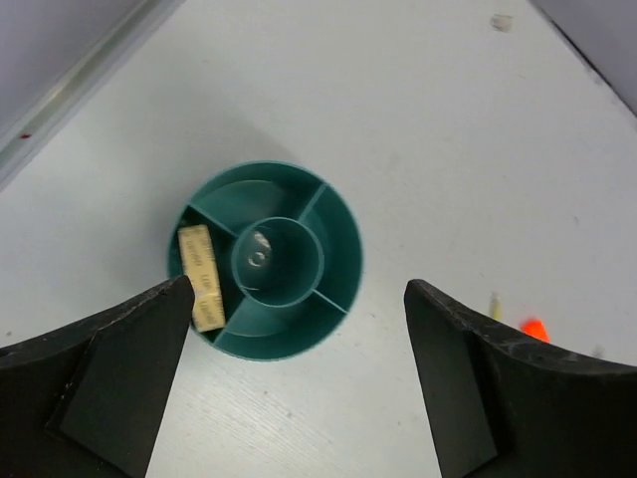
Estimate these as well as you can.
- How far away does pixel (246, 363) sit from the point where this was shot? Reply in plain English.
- Roughly 378 mm from the viewpoint.
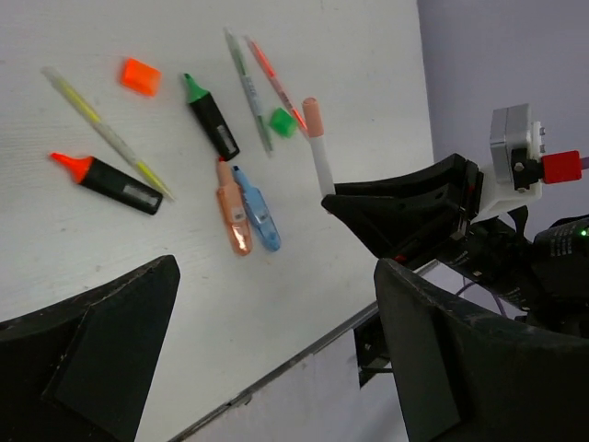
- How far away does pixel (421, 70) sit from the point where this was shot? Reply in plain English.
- Roughly 689 mm from the viewpoint.
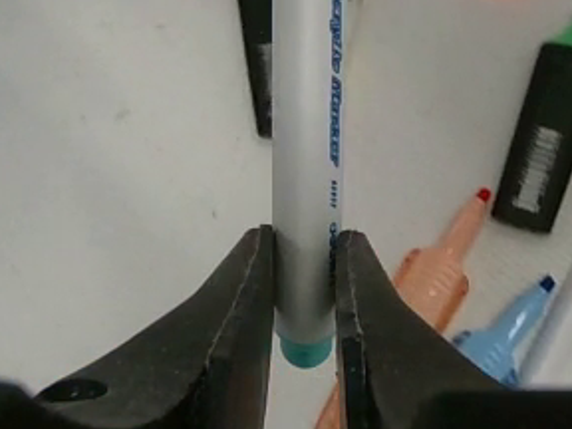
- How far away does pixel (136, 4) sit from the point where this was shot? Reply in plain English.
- Roughly 368 mm from the viewpoint.
